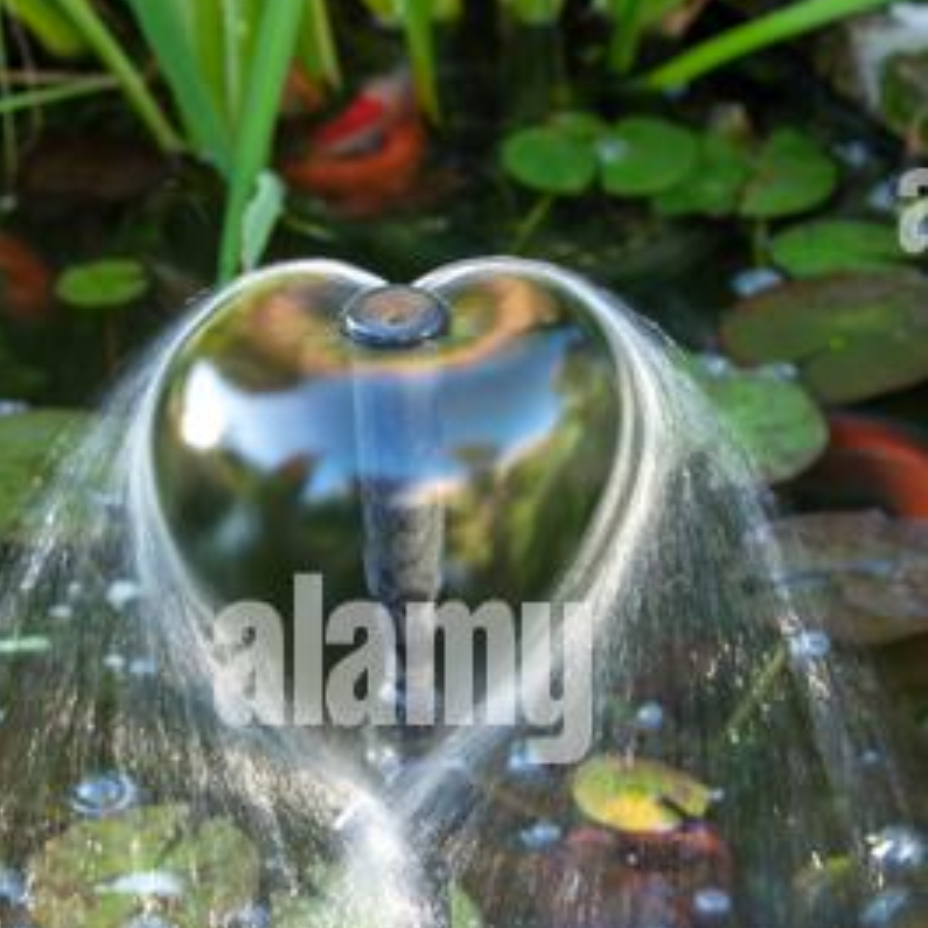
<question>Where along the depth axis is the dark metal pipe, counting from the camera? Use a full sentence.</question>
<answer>The distance from the camera to the dark metal pipe is 3.9 feet.</answer>
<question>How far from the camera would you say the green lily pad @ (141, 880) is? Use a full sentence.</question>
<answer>From where the picture was taken, the green lily pad @ (141, 880) is about 5.2 feet away.</answer>
